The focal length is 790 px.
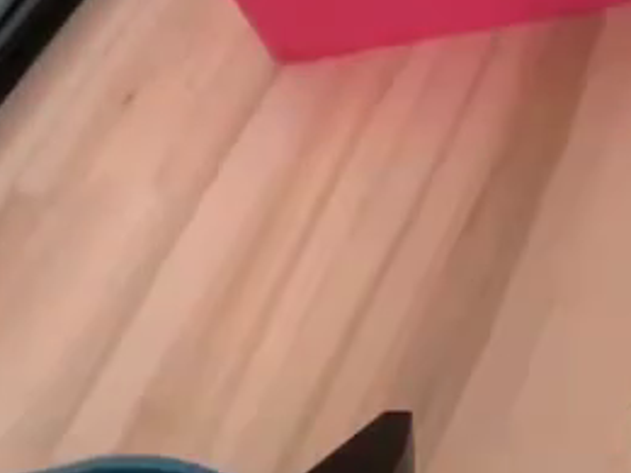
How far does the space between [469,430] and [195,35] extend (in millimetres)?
258

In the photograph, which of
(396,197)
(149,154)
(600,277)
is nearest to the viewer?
(600,277)

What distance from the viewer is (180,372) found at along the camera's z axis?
0.324 metres

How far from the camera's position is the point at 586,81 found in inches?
13.83

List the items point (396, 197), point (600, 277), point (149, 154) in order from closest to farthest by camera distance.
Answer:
point (600, 277) < point (396, 197) < point (149, 154)

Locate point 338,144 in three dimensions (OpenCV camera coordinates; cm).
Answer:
(1.2, -4.1, 36.7)

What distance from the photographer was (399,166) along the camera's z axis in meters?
0.352

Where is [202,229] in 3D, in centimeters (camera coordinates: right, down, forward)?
(-4.7, -0.2, 36.1)

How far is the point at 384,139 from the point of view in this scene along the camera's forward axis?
36.2 centimetres

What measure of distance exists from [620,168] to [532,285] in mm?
67

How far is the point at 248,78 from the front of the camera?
0.404 metres

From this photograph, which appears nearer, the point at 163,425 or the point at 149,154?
the point at 163,425

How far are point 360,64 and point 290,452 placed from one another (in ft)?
0.632

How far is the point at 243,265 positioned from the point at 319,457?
9.3 centimetres

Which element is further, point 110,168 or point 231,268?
point 110,168

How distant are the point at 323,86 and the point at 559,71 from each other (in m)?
0.111

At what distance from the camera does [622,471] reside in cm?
25.6

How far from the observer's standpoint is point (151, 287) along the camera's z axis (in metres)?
0.350

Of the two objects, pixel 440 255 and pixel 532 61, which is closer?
pixel 440 255

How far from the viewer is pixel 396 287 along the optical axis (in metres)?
0.319

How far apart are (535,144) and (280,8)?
0.418ft

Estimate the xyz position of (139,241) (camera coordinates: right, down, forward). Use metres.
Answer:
(-0.075, 0.003, 0.366)

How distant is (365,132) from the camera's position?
367 mm
